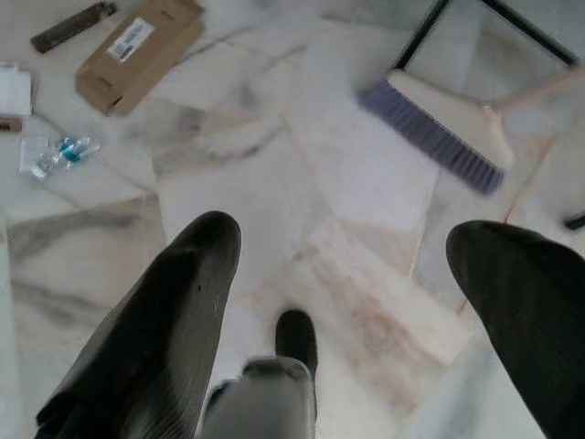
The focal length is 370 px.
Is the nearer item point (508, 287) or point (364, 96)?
point (508, 287)

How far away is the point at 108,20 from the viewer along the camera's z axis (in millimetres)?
792

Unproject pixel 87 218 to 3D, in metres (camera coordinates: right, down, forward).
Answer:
(-0.407, -0.003, 0.722)

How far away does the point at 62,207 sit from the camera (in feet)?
2.390

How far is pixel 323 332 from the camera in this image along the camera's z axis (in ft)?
2.157

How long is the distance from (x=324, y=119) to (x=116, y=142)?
42.1 centimetres

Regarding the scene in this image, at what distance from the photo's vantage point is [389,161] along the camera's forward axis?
2.293ft

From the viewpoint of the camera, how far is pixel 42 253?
71.8 cm

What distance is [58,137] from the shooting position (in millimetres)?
752

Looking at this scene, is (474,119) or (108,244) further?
(108,244)

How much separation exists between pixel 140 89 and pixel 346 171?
454mm

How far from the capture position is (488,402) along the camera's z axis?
0.625 m

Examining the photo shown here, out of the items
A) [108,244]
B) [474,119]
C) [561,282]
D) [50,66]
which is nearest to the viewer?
[561,282]

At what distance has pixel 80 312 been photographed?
0.695m

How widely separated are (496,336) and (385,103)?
664mm

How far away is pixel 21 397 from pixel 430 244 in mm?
805

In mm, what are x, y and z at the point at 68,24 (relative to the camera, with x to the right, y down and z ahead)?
(-489, -424, 788)
